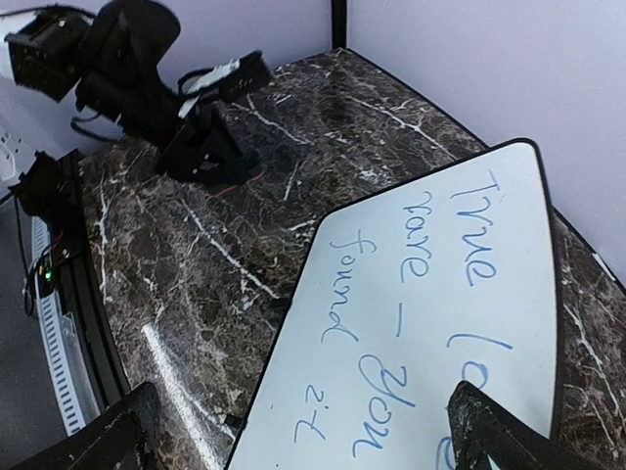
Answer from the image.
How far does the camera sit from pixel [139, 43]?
22 cm
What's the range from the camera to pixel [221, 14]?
59 cm
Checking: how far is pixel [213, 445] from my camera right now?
33 cm
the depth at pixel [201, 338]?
40 cm
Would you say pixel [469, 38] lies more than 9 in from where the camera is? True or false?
True
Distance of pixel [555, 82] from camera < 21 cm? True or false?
False
